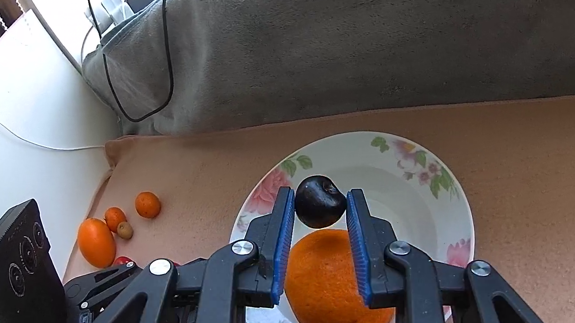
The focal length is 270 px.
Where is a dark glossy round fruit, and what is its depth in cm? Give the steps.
Location: (321, 204)
Edge pixels: (299, 184), (336, 221)
Span in pixels = √((336 - 299)² + (221 - 184)²) = 52 px
Actual span ≈ 2.4 cm
Distance from the camera = focal length · actual span / span in pixels = 270 · 2.4 / 52 = 12.5 cm
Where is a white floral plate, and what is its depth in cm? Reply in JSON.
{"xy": [409, 188], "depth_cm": 18.3}
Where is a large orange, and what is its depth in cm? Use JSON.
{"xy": [328, 307], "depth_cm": 10.5}
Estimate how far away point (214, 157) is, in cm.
32.3
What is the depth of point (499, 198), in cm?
15.8
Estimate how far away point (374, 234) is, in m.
0.09
